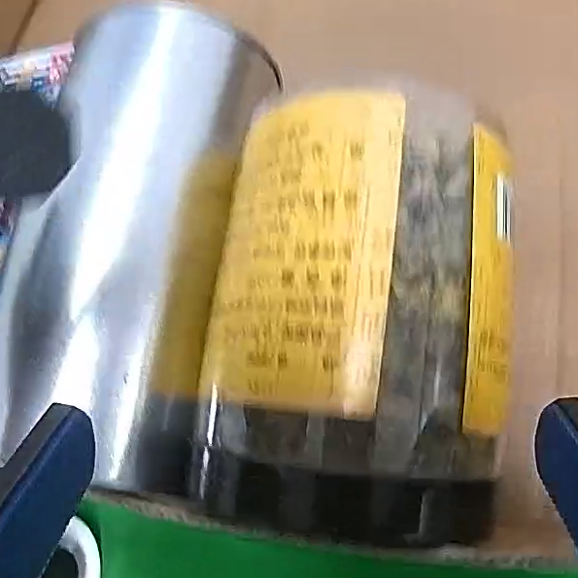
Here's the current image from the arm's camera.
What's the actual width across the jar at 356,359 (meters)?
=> 0.078 meters
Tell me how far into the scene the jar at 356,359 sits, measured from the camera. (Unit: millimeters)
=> 132 millimeters
